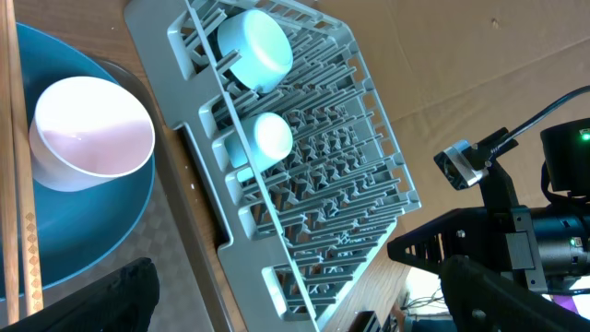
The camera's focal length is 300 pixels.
(1) By how much, and which way, is the light-blue bowl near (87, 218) off to the side of the gripper?
Solution: 18.0 cm to the left.
(2) Tool tip moves 30 cm along its heading. Still short of the light-blue bowl afterwards?
Solution: No.
